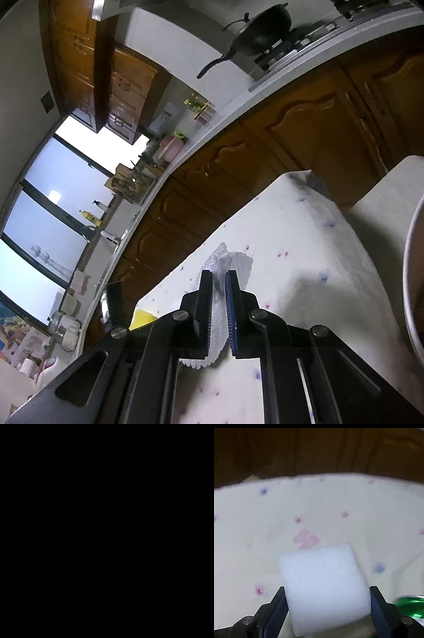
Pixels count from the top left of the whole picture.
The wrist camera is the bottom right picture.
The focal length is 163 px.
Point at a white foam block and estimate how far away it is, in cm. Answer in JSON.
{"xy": [322, 583], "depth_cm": 10.7}
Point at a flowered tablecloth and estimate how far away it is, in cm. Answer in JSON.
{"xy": [361, 522], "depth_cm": 20.6}
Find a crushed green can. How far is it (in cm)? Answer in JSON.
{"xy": [421, 609], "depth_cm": 11.5}
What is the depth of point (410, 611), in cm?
11.8
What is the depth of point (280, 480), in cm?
23.5
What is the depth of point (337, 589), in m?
0.106
